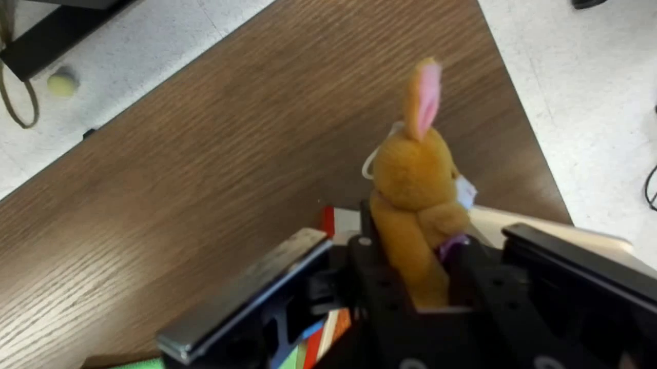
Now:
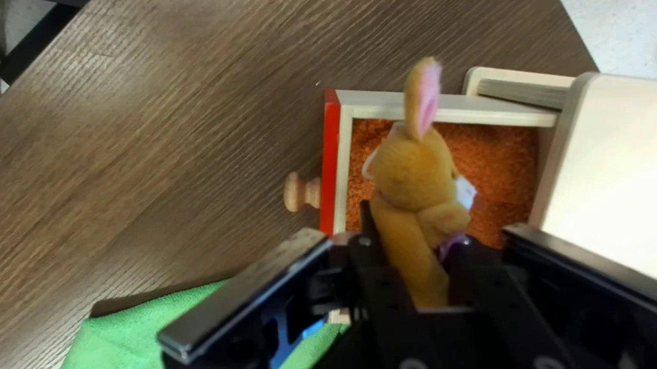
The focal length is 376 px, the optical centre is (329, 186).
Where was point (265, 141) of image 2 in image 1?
[262, 242]
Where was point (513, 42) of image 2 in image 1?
[493, 186]
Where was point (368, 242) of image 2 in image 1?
on the gripper
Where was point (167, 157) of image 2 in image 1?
[170, 246]
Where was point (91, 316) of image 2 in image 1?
[83, 368]
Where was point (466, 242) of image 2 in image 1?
on the gripper
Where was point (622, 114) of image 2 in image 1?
hidden
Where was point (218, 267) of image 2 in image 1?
hidden
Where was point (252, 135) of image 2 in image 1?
[250, 236]
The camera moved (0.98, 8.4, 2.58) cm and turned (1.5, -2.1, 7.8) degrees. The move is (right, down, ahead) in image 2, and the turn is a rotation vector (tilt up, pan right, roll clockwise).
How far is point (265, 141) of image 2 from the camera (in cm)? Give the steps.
Same point in image 1: (262, 242)
Lens distortion: small
With the camera's turn undone = (262, 242) rotated by (-1.5, 2.1, -7.8) degrees = (285, 259)
Parallax in y = 259 - 141 = 118 px
Pixels from centre = 259 - 186 = 73 px
Depth = (focal length * move down - pixels from centre * move ahead) / parallax = (376 * 8.4 - 73 * 2.58) / 118 = (3158.4 - 188.34) / 118 = 2970.06 / 118 = 25.2 cm
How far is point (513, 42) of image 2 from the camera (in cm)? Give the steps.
Same point in image 1: (493, 186)
Lens distortion: small
With the camera's turn undone = (493, 186) rotated by (-1.5, 2.1, -7.8) degrees = (509, 172)
Parallax in y = 172 - 42 = 130 px
Pixels from centre = 172 - 186 = -14 px
Depth = (focal length * move down - pixels from centre * move ahead) / parallax = (376 * 8.4 - (-14) * 2.58) / 130 = (3158.4 - (-36.12)) / 130 = 3194.52 / 130 = 24.6 cm
